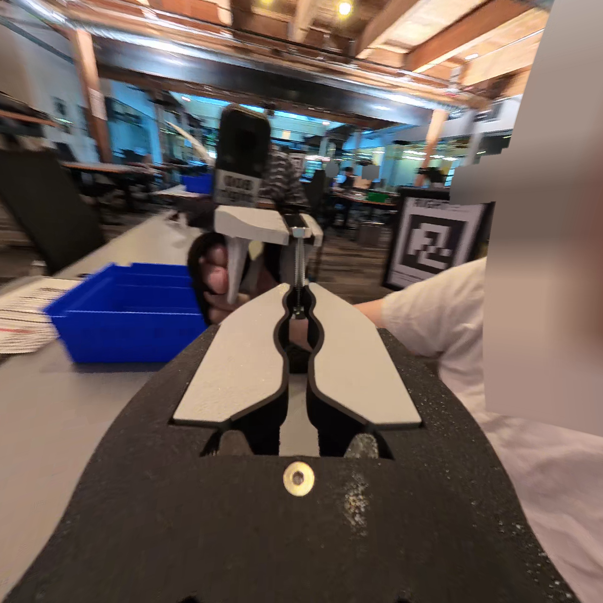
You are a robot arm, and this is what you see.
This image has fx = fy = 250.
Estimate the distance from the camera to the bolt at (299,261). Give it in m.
0.12 m
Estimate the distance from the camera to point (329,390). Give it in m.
0.07 m
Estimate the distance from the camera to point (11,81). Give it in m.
4.31 m
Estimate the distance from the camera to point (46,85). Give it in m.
4.73 m
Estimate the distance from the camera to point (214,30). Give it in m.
4.22 m
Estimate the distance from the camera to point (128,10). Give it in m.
3.94 m
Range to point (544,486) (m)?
0.24 m
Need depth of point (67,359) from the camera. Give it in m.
0.40 m
